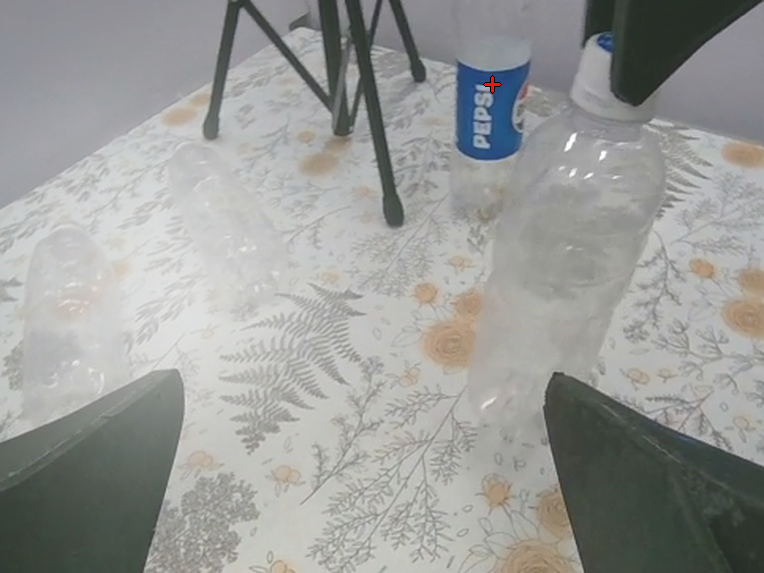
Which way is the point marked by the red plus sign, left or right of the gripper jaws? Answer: Right.
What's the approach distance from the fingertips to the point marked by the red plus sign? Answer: 34 cm.
